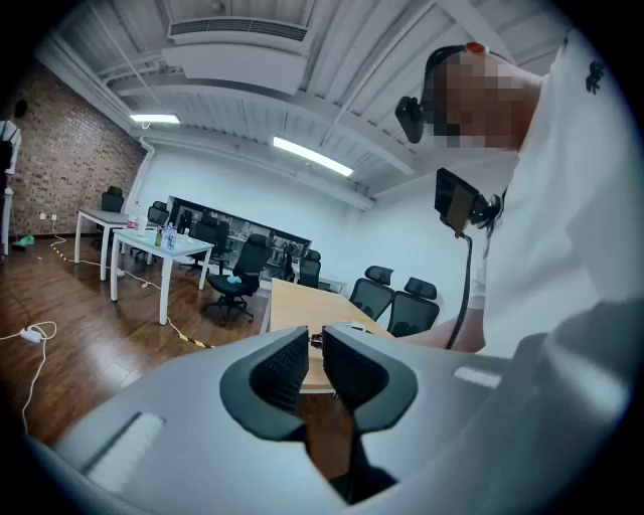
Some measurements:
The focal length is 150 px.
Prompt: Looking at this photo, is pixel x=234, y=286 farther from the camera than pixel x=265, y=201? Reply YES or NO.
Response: NO

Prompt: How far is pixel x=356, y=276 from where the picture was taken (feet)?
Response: 8.1 ft

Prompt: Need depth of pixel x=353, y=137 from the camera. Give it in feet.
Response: 4.5 ft

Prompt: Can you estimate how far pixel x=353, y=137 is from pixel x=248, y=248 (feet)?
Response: 5.9 ft

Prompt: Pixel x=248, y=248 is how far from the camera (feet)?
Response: 6.0 ft

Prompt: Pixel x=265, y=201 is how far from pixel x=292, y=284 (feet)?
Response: 6.5 ft

